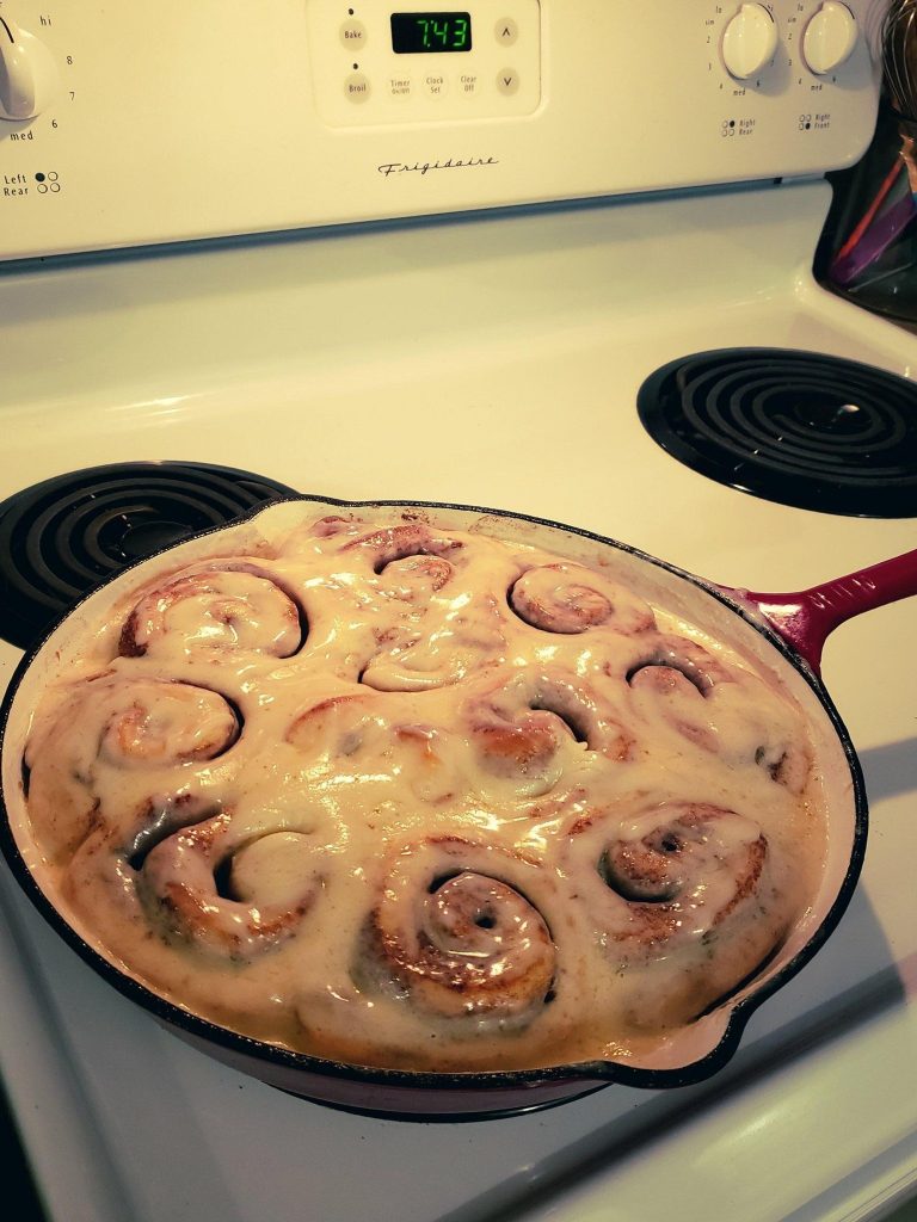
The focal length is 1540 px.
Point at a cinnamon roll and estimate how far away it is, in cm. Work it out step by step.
Position in the image: (679, 900)
Endpoints: (595, 814), (754, 970)
Apparent size = √((754 − 595)² + (970 − 814)²) = 223 px
True size ≈ 8.0 cm
Distance = focal length × true size ÷ apparent size = 1540 × 8.0 ÷ 223 = 55.2 cm
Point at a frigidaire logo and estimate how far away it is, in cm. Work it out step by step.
Position in the image: (436, 165)
Endpoints: (379, 170), (498, 160)
Apparent size = √((498 − 379)² + (170 − 160)²) = 119 px
True size ≈ 6.7 cm
Distance = focal length × true size ÷ apparent size = 1540 × 6.7 ÷ 119 = 86.7 cm
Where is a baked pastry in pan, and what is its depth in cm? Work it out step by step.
Position in the image: (422, 798)
Endpoints: (31, 755), (819, 847)
Apparent size = √((819 − 31)² + (847 − 755)²) = 793 px
True size ≈ 29.4 cm
Distance = focal length × true size ÷ apparent size = 1540 × 29.4 ÷ 793 = 57.1 cm
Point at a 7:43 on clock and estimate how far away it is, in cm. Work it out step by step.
Position in the image: (429, 32)
Endpoints: (392, 34), (469, 31)
Apparent size = √((469 − 392)² + (34 − 31)²) = 77 px
True size ≈ 4.3 cm
Distance = focal length × true size ÷ apparent size = 1540 × 4.3 ÷ 77 = 86.0 cm
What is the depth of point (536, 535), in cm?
68.7
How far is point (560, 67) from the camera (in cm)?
88.4
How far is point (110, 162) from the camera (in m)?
0.800
